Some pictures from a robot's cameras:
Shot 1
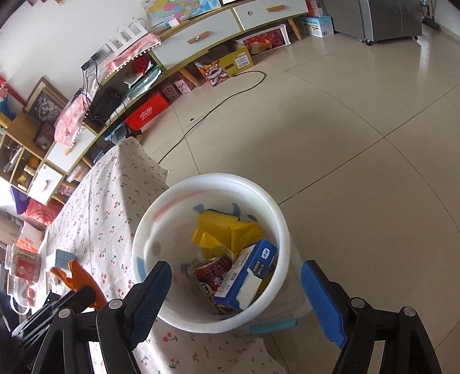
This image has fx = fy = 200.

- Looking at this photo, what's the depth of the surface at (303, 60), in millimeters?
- approximately 848 mm
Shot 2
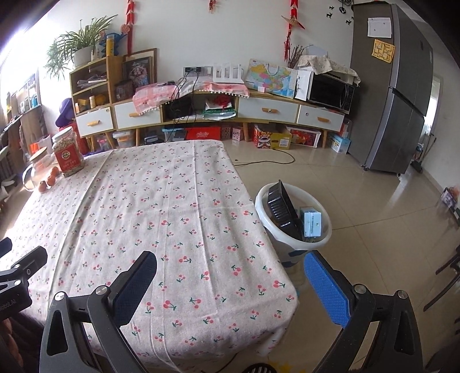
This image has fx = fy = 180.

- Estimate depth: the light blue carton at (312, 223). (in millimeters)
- approximately 313 mm
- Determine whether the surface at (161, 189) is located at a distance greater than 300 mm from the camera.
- yes
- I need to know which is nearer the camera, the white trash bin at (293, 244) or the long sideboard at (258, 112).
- the white trash bin
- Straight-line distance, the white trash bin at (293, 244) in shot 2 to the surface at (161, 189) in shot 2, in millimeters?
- approximately 296 mm
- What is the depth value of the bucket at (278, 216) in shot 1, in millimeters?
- approximately 200 mm
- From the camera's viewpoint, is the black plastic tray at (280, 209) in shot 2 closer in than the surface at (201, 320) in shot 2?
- no
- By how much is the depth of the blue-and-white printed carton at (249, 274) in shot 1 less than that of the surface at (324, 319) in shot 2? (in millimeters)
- 227 mm
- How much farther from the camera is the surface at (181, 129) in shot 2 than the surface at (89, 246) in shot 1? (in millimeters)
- 900 mm
